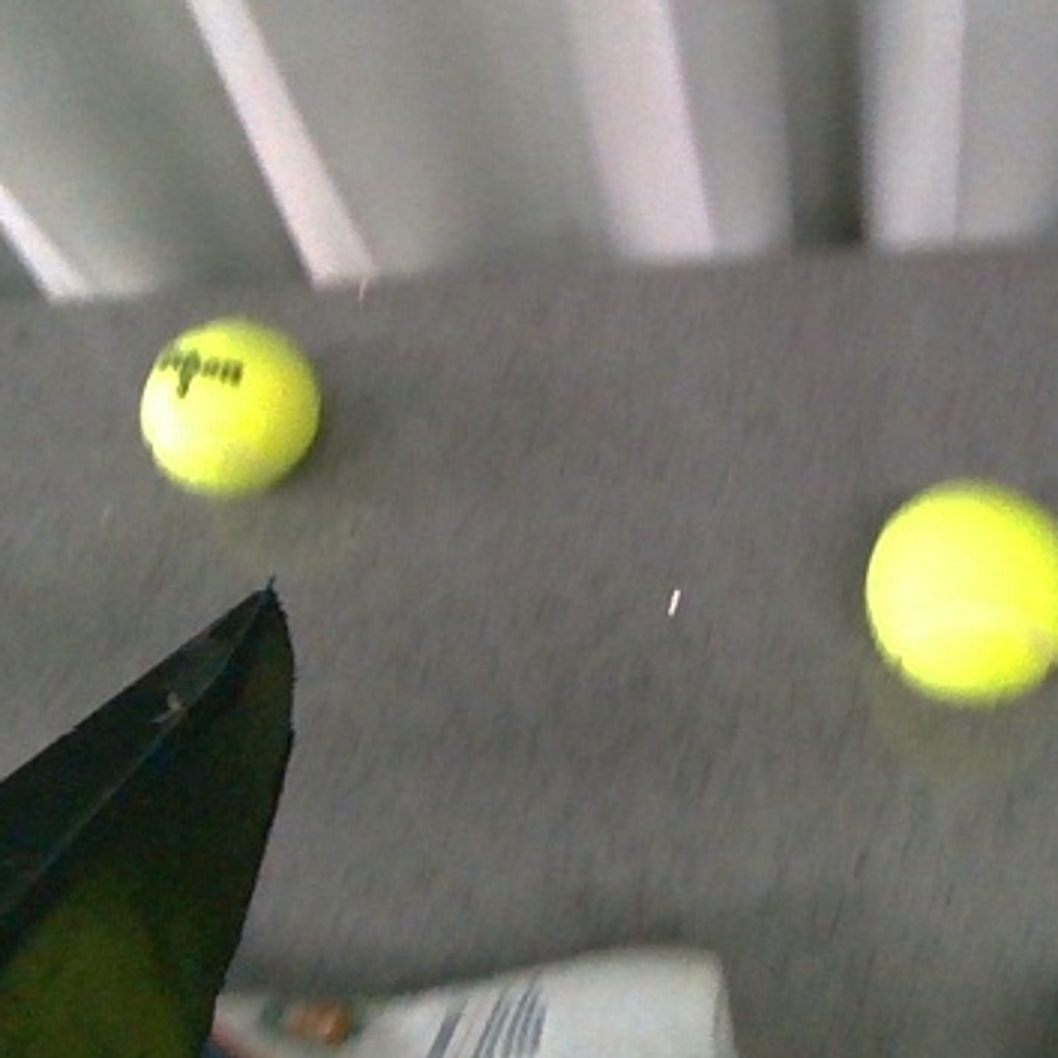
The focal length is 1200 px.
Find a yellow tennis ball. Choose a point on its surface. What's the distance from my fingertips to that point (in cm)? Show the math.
Where the fingertips would meet: at (754, 633), depth ≈ 10.0 cm
Yellow tennis ball: at (975, 573), depth ≈ 36.3 cm
Ahead = object depth − fingertip depth = 36.3 − 10.0 = 26.3 cm
Right of the fingertips ≈ 8.8 cm
Down from the fingertips ≈ 4.1 cm
Total distance = √(ahead² + right² + down²) = √(26.3² + 8.8² + 4.1²) = 28.0 cm
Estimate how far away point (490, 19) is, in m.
0.51
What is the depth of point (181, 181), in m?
0.60
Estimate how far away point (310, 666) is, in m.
0.45
